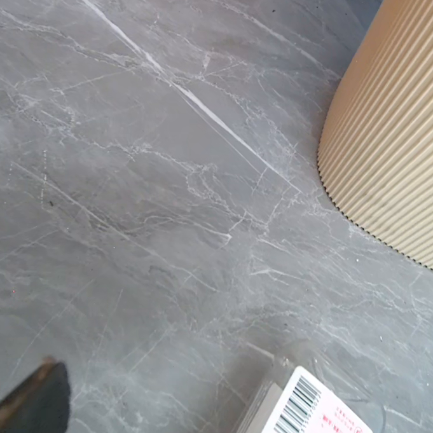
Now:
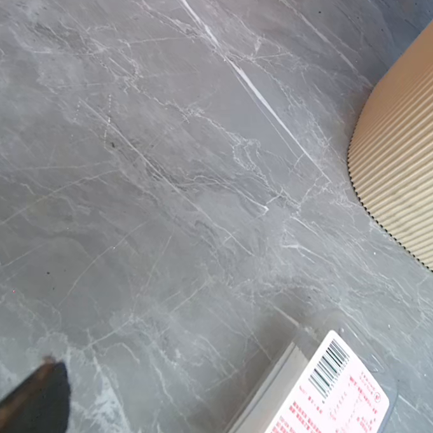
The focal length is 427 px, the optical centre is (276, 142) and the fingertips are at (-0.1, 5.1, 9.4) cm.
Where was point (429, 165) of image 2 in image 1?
[393, 158]
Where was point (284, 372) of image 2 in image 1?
[257, 419]
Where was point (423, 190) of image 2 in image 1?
[394, 186]
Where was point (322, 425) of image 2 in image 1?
out of view
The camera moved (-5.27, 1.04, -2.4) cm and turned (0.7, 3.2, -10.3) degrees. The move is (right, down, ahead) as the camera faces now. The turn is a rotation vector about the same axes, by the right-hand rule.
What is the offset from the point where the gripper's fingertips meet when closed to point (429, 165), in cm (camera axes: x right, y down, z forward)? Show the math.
Same point in image 1: (393, 158)
Lens distortion: small
Corrected for the turn = (393, 158) rotated by (-0.7, -3.2, 10.3) degrees = (363, 181)
Parallax in x = 363 - 429 = -66 px
Pixels from centre = 363 - 276 = 87 px
Depth = (focal length · move right - pixels from centre · move ahead) / parallax = (427 · (-5.27) - 87 · (-2.4)) / (-66) = (-2250.29 - (-208.8)) / (-66) = -2041.49 / (-66) = 30.9 cm
Right of the camera ≈ 11.1 cm
Down from the camera ≈ 1.5 cm
From the fingertips = (right, down, depth) - fingertips = (11.1, 1.5, 30.9) - (-0.1, 5.1, 9.4) = (11.2, -3.6, 21.5) cm
Between the fingers? no
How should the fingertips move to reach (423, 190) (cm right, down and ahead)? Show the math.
Same point in image 1: (394, 186)
Lens distortion: small
Corrected for the turn = (394, 186) rotated by (-0.7, -3.2, 10.3) degrees = (359, 209)
Parallax in x = 359 - 423 = -64 px
Pixels from centre = 359 - 276 = 83 px
Depth = (focal length · move right - pixels from centre · move ahead) / parallax = (427 · (-5.27) - 83 · (-2.4)) / (-64) = (-2250.29 - (-199.2)) / (-64) = -2051.09 / (-64) = 32.0 cm
Right of the camera ≈ 11.1 cm
Down from the camera ≈ 3.3 cm
From the fingertips = (right, down, depth) - fingertips = (11.1, 3.3, 32.0) - (-0.1, 5.1, 9.4) = (11.2, -1.8, 22.6) cm
Between the fingers? no
